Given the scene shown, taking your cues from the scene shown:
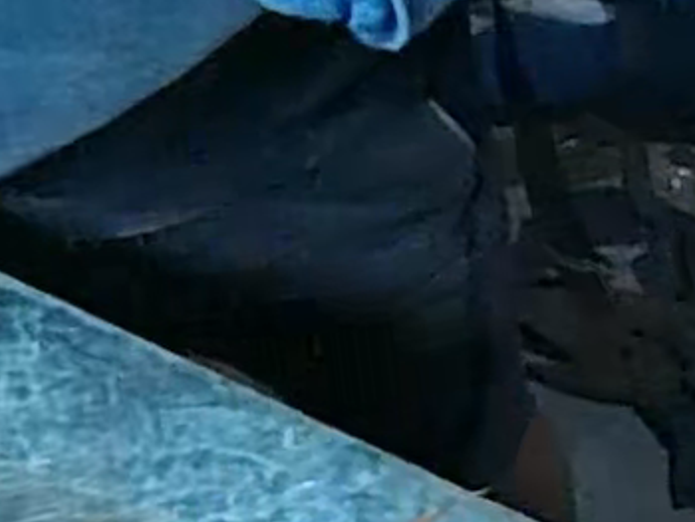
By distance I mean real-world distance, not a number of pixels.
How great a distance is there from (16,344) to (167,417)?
0.048 metres

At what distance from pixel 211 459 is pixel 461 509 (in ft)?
0.227

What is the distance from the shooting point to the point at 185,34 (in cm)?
27.6

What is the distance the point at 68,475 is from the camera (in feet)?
1.237

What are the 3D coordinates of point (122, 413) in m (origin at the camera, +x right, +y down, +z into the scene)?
(-0.061, 0.042, 0.383)

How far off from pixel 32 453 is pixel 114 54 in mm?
137

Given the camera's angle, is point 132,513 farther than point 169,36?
Yes

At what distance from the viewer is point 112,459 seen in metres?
0.378

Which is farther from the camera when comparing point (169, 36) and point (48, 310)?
point (48, 310)

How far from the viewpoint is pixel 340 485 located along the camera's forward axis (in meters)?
0.372

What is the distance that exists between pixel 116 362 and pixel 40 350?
0.021m

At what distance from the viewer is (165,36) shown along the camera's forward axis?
27.8 cm

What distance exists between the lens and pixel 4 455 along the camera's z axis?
1.247ft

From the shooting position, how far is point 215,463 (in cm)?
37.6

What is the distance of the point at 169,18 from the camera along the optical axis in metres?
0.272

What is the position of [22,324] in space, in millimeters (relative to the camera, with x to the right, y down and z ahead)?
(-90, 18, 394)

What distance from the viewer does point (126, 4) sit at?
0.888ft

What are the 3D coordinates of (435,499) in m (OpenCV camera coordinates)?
(0.024, 0.064, 0.370)

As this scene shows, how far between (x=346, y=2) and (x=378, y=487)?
0.190 m
